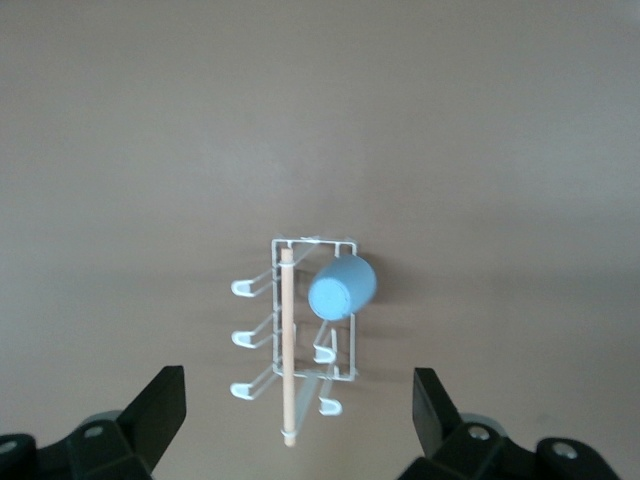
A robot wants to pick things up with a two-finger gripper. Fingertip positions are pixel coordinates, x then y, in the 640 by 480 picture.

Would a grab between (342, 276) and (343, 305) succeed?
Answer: No

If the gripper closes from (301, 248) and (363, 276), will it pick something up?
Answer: No

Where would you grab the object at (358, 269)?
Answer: [[308, 273], [370, 303]]

